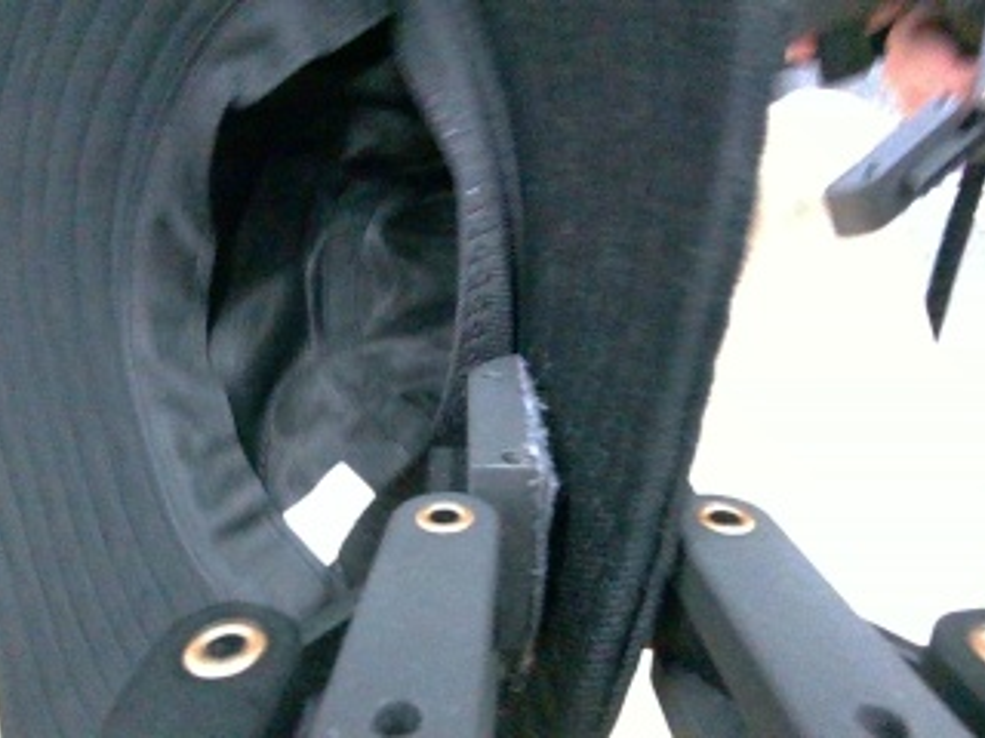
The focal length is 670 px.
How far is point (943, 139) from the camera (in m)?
0.185
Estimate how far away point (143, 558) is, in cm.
20.1
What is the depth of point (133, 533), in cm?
20.3
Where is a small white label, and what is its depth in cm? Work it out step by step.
Position in the image: (321, 518)
Opposite edges: (310, 488), (350, 528)
Size in the image = √((350 - 310)² + (528 - 488)²) = 57 px
True size ≈ 2.0 cm
Depth = focal length · true size / size in the image = 670 · 2.0 / 57 = 23.5 cm
